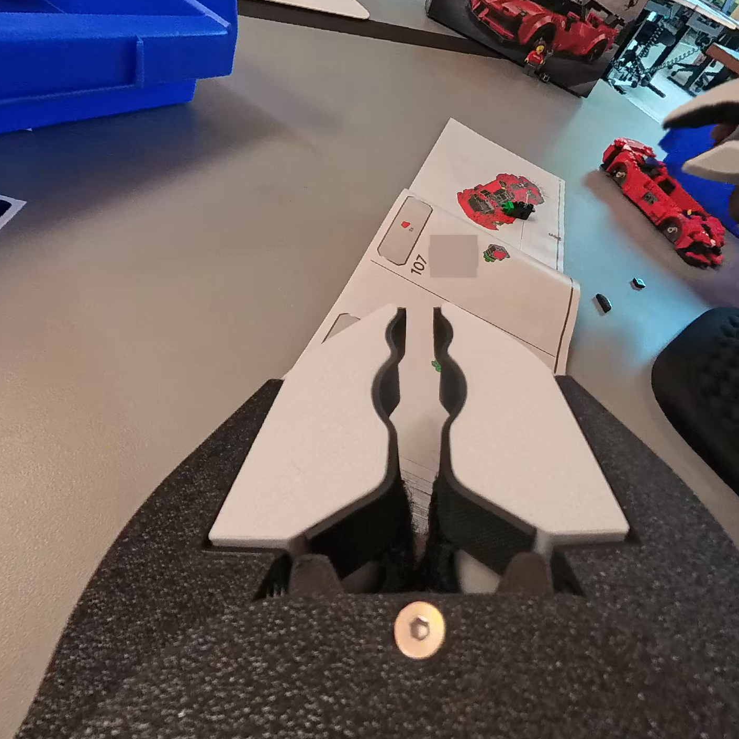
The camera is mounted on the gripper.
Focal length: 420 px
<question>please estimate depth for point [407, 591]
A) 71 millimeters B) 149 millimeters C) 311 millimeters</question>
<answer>B)</answer>
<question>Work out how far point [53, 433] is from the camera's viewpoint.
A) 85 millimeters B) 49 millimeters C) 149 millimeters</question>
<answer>C)</answer>
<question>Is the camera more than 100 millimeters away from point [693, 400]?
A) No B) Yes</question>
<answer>B)</answer>
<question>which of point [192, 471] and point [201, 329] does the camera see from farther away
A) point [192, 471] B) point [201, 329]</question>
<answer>B)</answer>
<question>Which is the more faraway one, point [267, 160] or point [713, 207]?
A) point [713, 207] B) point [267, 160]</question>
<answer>A)</answer>
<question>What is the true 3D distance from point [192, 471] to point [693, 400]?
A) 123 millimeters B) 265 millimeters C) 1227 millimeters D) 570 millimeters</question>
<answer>B)</answer>
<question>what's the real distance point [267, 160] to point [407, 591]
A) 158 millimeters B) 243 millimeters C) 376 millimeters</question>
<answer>B)</answer>
